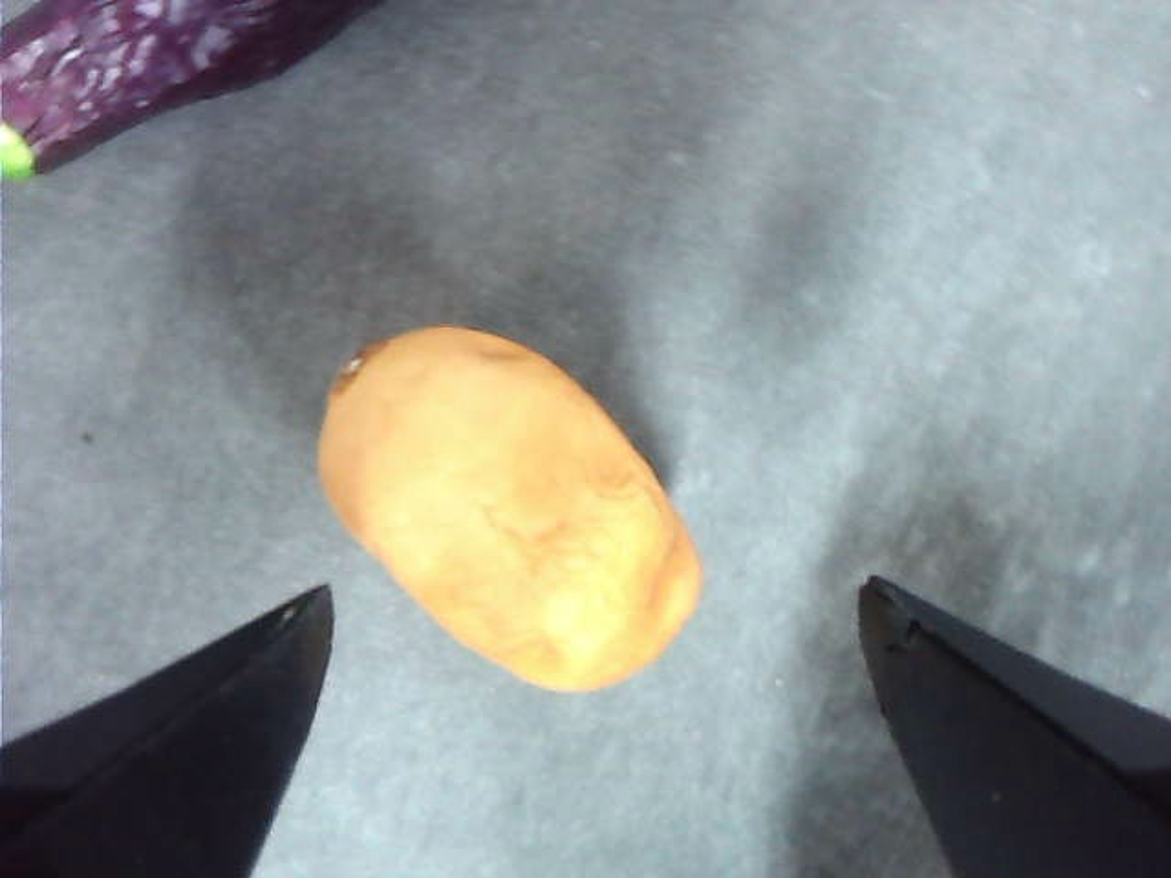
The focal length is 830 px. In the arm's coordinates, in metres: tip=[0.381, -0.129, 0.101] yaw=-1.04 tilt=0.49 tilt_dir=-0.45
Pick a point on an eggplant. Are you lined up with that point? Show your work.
Eggplant: pixel (145, 64)
Where the gripper would land: (535, 566)
Error right in the image ≈ -0.063 m
Error up in the image ≈ 0.094 m
Image right, in the arm's axes = (cos(yaw), sin(yaw)) = (cos(-1.04), sin(-1.04)) = (0.506, -0.862)
Image up, in the arm's axes = (-sin(yaw), cos(yaw)) = (0.862, 0.506)
Move = error right * image right + error up * image up = -0.063 * (0.506, -0.862) + 0.094 * (0.862, 0.506) = (0.049, 0.102) m
Goal = tip + move = (0.381, -0.129) + (0.049, 0.102) = (0.430, -0.027) m
Length of the move = sqrt(0.049^2 + 0.102^2) = 0.113 m
Lined up (within 0.02 m)? 0.113 >= 0.02, so no
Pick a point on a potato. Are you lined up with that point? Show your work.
Potato: pixel (505, 507)
Where the gripper would land: (535, 566)
Error right in the image ≈ -0.006 m
Error up in the image ≈ 0.012 m
Image right, in the arm's axes = (cos(yaw), sin(yaw)) = (cos(-1.04), sin(-1.04)) = (0.506, -0.862)
Image up, in the arm's axes = (-sin(yaw), cos(yaw)) = (0.862, 0.506)
Move = error right * image right + error up * image up = -0.006 * (0.506, -0.862) + 0.012 * (0.862, 0.506) = (0.007, 0.011) m
Goal = tip + move = (0.381, -0.129) + (0.007, 0.011) = (0.388, -0.118) m
Length of the move = sqrt(0.007^2 + 0.011^2) = 0.013 m
Lined up (within 0.02 m)? 0.013 < 0.02, so yes
